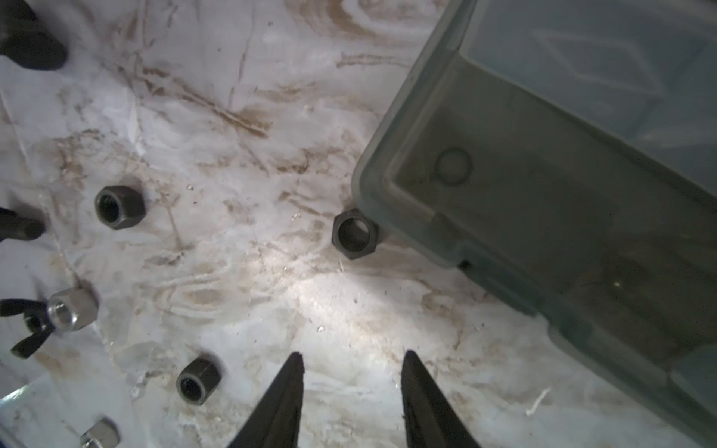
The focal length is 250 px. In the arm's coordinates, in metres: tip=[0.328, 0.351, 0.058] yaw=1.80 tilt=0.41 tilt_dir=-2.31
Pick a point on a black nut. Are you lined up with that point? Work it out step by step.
Black nut: pixel (118, 201)
Spot straight below the gripper: (368, 315)
Offset right in the image ≈ -0.136 m
Offset up in the image ≈ 0.054 m
Image right, in the arm's axes = (cos(yaw), sin(yaw)) = (cos(1.80), sin(1.80)) = (-0.227, 0.974)
Image up, in the arm's axes = (-sin(yaw), cos(yaw)) = (-0.974, -0.227)
Move = offset right × image right + offset up × image up = -0.136 × (-0.227, 0.974) + 0.054 × (-0.974, -0.227) = (-0.022, -0.145) m
Target = tip + move = (0.328, 0.351) + (-0.022, -0.145) = (0.306, 0.206) m
Distance to move = √((-0.022)² + (-0.145)²) = 0.147 m
Lined up (within 0.02 m)? 0.147 ≥ 0.02, so no
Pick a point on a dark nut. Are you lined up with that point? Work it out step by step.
Dark nut: pixel (200, 377)
Spot straight below the gripper: (368, 315)
Offset right in the image ≈ -0.098 m
Offset up in the image ≈ -0.042 m
Image right, in the arm's axes = (cos(yaw), sin(yaw)) = (cos(1.80), sin(1.80)) = (-0.227, 0.974)
Image up, in the arm's axes = (-sin(yaw), cos(yaw)) = (-0.974, -0.227)
Move = offset right × image right + offset up × image up = -0.098 × (-0.227, 0.974) + (-0.042) × (-0.974, -0.227) = (0.063, -0.086) m
Target = tip + move = (0.328, 0.351) + (0.063, -0.086) = (0.391, 0.265) m
Distance to move = √(0.063² + (-0.086)²) = 0.107 m
Lined up (within 0.02 m)? 0.107 ≥ 0.02, so no
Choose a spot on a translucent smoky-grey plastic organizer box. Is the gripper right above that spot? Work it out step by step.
Translucent smoky-grey plastic organizer box: pixel (539, 161)
Spot straight below the gripper: (368, 315)
Offset right in the image ≈ 0.070 m
Offset up in the image ≈ 0.072 m
Image right, in the arm's axes = (cos(yaw), sin(yaw)) = (cos(1.80), sin(1.80)) = (-0.227, 0.974)
Image up, in the arm's axes = (-sin(yaw), cos(yaw)) = (-0.974, -0.227)
Move = offset right × image right + offset up × image up = 0.070 × (-0.227, 0.974) + 0.072 × (-0.974, -0.227) = (-0.086, 0.052) m
Target = tip + move = (0.328, 0.351) + (-0.086, 0.052) = (0.242, 0.403) m
Distance to move = √((-0.086)² + 0.052²) = 0.100 m
Lined up (within 0.02 m)? 0.100 ≥ 0.02, so no
